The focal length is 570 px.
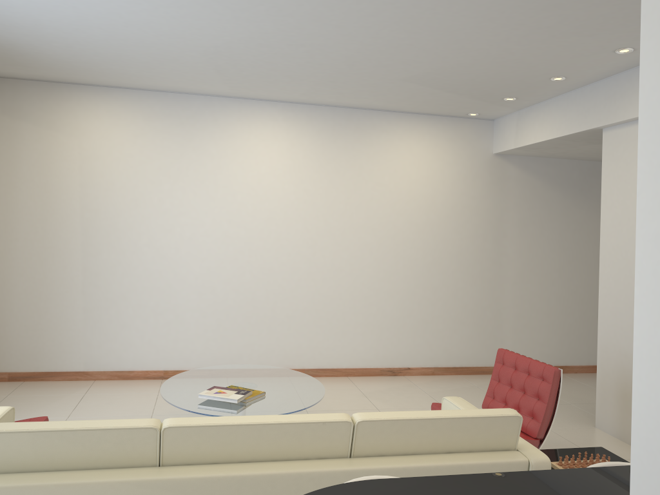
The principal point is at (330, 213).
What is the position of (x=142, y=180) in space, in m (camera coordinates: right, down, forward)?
(-2.07, -0.37, 6.30)

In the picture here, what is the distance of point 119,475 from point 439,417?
4.30 feet

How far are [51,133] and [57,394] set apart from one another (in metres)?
2.70

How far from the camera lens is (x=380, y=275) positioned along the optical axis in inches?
270

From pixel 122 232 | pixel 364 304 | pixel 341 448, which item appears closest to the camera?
pixel 341 448

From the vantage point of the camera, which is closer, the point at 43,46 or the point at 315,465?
the point at 315,465

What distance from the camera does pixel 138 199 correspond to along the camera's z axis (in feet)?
20.6

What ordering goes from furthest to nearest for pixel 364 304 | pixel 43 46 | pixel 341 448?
1. pixel 364 304
2. pixel 43 46
3. pixel 341 448

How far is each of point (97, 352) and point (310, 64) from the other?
150 inches

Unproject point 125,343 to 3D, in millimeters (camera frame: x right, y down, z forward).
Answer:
(-2231, 1418, 6220)

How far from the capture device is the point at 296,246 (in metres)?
6.64

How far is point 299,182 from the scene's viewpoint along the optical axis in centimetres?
666

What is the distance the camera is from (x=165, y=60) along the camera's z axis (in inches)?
204

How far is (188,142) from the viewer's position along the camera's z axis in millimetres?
6410

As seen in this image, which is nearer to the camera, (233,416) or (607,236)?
(233,416)

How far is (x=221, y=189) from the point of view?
6.48 meters

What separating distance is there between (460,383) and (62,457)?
5.21 metres

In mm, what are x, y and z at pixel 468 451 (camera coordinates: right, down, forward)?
(616, 1060, 2544)

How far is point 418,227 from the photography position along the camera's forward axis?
697cm

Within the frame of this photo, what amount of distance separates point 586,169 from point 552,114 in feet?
6.12

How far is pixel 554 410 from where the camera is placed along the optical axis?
157 inches

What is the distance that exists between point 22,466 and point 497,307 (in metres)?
5.98
